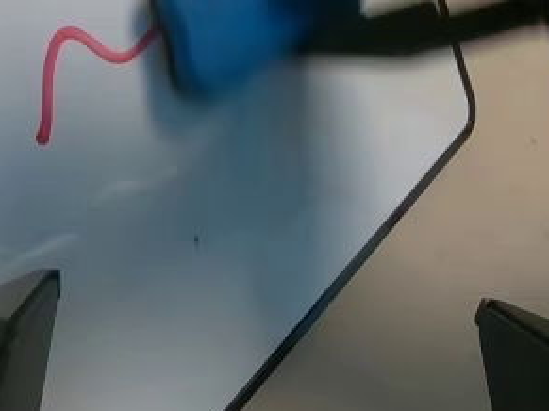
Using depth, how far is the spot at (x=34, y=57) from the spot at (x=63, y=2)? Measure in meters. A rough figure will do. 0.02
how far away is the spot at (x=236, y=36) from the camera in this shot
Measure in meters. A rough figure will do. 0.23
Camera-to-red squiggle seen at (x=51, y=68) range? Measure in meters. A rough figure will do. 0.20
